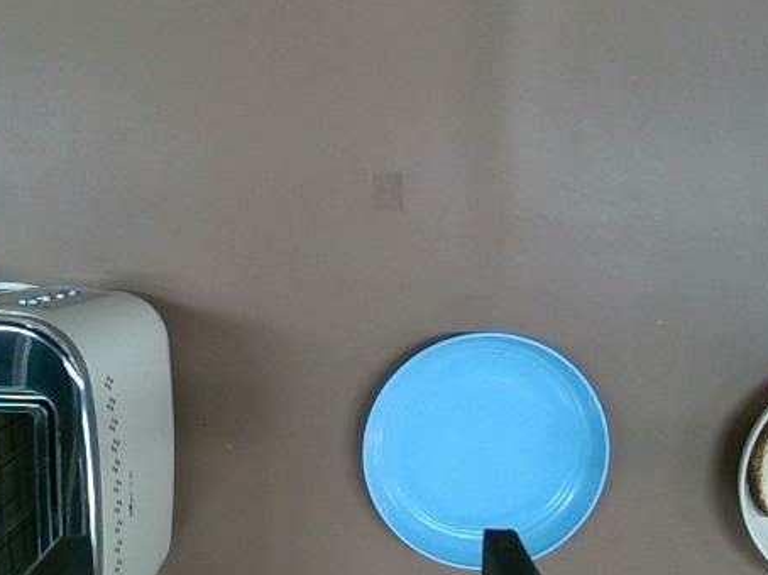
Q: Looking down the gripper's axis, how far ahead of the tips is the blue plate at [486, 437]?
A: about 371 mm
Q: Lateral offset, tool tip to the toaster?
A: left 153 mm
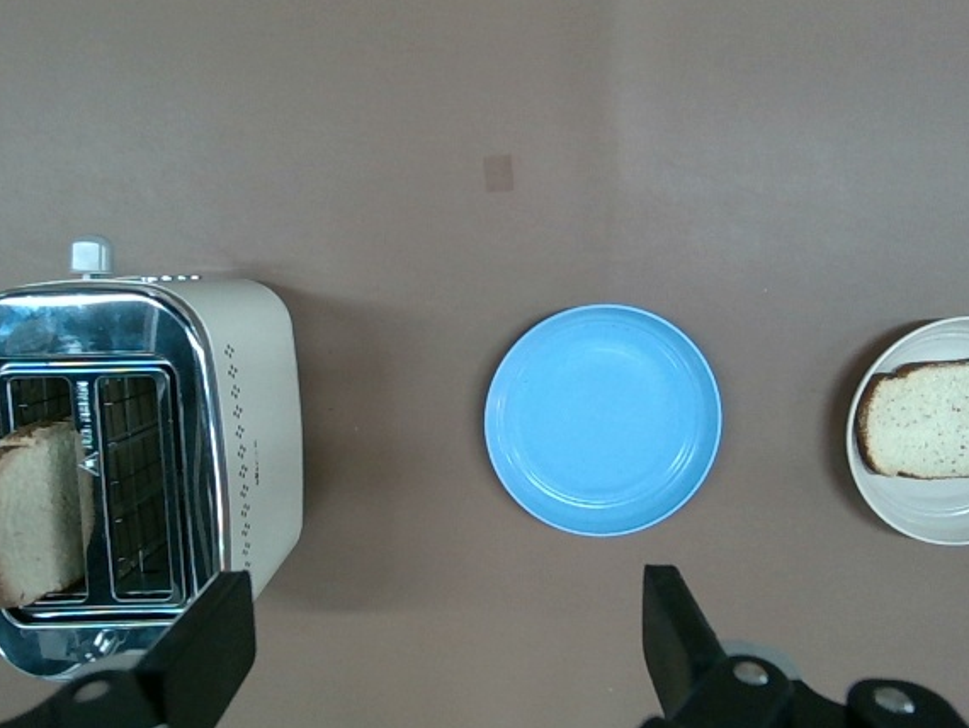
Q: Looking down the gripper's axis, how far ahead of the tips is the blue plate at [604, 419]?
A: about 399 mm
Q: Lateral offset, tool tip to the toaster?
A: left 180 mm
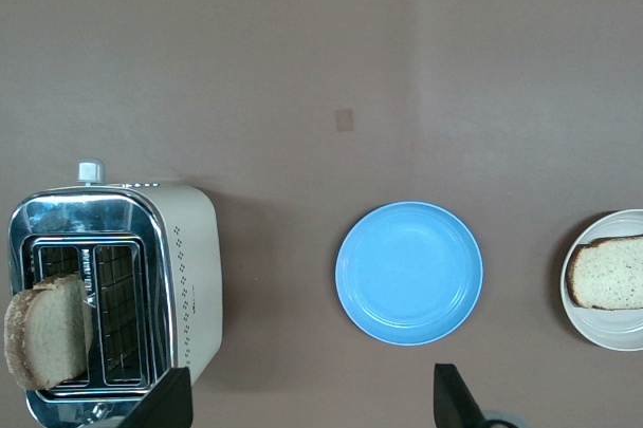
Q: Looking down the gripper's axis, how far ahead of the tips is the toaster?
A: about 224 mm
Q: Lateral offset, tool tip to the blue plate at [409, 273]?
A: right 103 mm
